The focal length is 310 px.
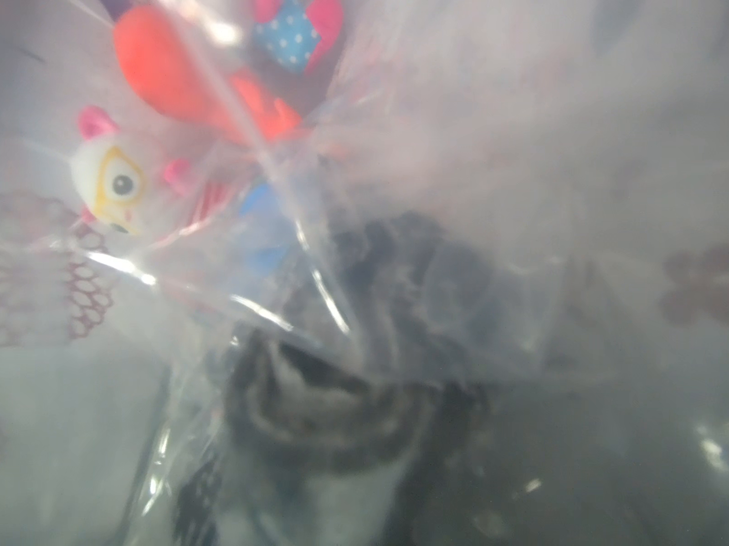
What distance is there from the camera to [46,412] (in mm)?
420

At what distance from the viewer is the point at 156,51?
0.276 meters

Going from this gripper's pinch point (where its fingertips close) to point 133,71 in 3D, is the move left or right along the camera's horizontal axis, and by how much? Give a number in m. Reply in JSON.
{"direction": "left", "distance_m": 0.223}

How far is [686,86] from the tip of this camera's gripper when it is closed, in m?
0.130

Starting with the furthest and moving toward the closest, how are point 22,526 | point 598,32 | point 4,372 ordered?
point 22,526 → point 4,372 → point 598,32

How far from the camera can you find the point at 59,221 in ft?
1.198

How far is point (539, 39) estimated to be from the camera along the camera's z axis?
0.130 metres

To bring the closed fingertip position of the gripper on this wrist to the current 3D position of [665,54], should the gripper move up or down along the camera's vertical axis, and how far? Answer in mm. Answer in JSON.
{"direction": "up", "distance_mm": 105}

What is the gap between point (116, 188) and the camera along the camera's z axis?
11.55 inches

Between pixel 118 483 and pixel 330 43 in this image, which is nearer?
pixel 330 43

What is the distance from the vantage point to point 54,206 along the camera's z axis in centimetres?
35.7

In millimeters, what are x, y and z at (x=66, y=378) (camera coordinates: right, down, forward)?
(-447, 148, 420)

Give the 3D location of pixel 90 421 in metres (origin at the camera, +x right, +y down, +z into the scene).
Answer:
(-0.438, 0.221, 0.452)

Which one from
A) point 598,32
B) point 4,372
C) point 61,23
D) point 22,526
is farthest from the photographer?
point 22,526

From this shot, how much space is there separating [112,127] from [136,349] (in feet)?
1.039

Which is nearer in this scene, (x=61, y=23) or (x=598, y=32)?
(x=598, y=32)

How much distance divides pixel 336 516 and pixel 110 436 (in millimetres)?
616

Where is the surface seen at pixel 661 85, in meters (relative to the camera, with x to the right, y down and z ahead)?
(0.080, -0.048, 0.090)

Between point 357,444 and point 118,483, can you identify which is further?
point 118,483

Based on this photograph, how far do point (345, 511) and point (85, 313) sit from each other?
0.526 m

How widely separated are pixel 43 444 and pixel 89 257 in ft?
0.956

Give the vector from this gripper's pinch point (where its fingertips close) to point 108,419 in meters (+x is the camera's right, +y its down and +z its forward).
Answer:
(-0.410, 0.174, 0.369)

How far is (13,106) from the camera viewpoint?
1.007 ft

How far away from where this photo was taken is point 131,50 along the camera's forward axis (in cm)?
27.4

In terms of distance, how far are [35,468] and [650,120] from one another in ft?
2.494

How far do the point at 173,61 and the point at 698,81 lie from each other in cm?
37.0

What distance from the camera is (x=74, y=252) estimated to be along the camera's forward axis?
38.3 cm
